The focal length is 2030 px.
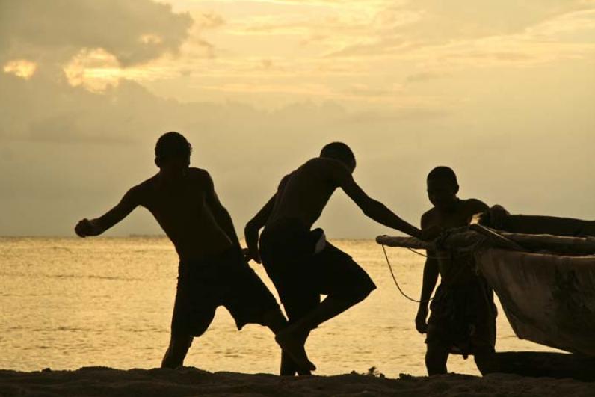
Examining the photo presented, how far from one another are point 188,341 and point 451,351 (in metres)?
1.86

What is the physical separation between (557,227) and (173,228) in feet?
9.69

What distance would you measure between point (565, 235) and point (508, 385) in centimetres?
290

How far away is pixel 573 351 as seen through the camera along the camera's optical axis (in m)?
11.7

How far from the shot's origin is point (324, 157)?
14.1 meters

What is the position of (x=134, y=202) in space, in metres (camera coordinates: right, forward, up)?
(-1.09, 13.61, -0.03)

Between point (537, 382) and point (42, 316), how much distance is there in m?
38.8

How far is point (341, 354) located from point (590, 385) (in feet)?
77.5

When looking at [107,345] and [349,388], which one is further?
[107,345]

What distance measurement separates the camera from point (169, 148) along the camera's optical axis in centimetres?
1341

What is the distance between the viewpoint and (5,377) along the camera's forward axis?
488 inches

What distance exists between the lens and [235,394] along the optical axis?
438 inches

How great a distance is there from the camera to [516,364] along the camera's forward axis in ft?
44.3

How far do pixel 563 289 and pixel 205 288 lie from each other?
339cm

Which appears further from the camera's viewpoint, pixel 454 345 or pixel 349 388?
pixel 454 345

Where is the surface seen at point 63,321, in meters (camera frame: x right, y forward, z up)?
(-5.58, 48.56, -2.93)

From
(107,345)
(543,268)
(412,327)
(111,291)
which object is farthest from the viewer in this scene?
(111,291)

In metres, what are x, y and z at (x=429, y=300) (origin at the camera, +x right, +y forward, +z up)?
(0.97, 14.92, -0.75)

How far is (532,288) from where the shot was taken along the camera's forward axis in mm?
11555

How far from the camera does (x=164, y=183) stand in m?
13.6

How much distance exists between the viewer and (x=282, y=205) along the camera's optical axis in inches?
544

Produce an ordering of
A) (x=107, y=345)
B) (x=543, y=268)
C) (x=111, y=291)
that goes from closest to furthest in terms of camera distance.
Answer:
(x=543, y=268), (x=107, y=345), (x=111, y=291)

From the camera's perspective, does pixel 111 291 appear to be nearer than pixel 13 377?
No
